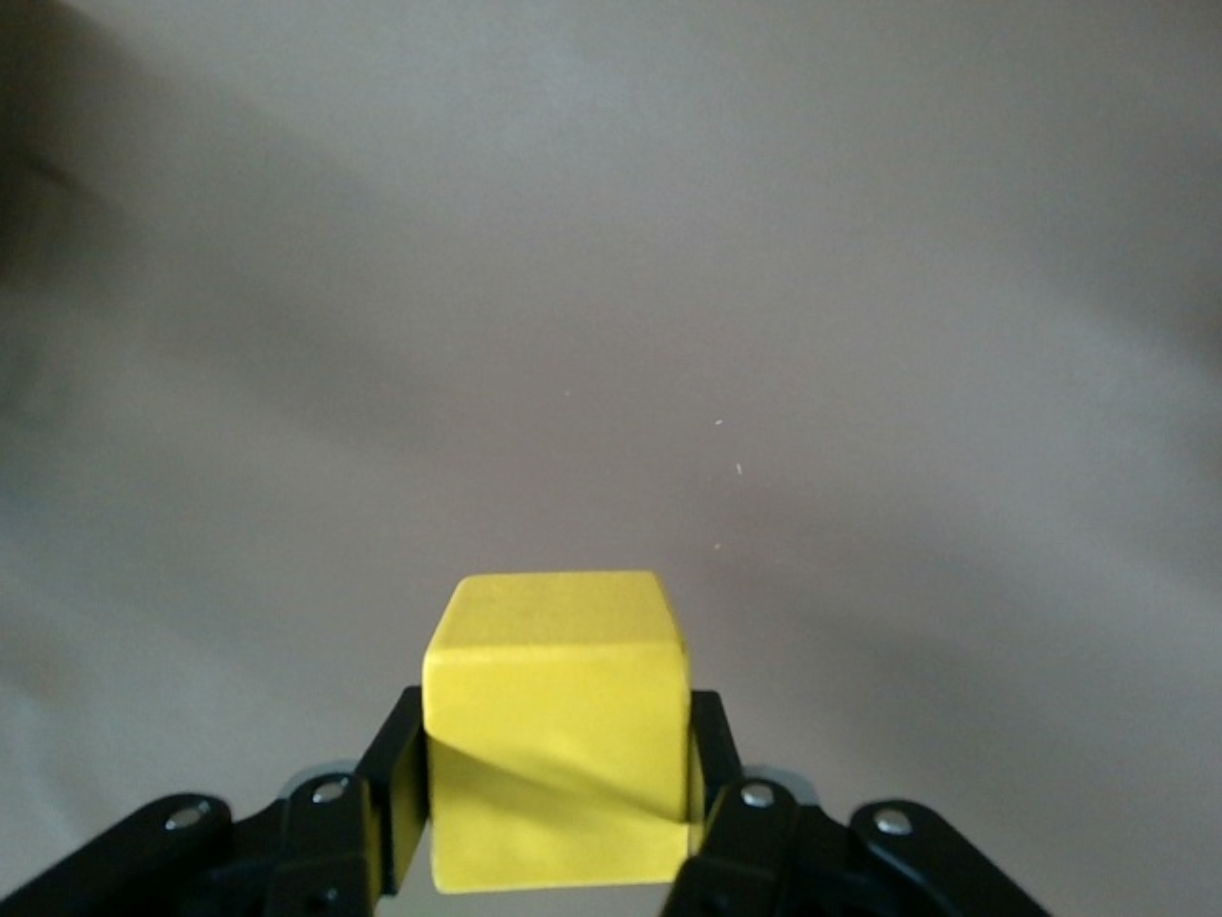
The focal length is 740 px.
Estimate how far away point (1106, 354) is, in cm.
38.3
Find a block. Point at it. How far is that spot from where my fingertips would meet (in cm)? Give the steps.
Where the fingertips would meet: pixel (567, 730), depth ~ 16.4 cm
Block: pixel (556, 734), depth ~ 14.1 cm
Ahead = object depth - fingertip depth = 14.1 - 16.4 = -2.3 cm
Right of the fingertips ~ -0.1 cm
Down from the fingertips ~ -0.8 cm
Straight-line distance = sqrt(ahead**2 + right**2 + down**2) = sqrt((-2.3)**2 + (-0.1)**2 + (-0.8)**2) = 2.4 cm
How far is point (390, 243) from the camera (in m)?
0.433
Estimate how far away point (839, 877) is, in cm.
10.3
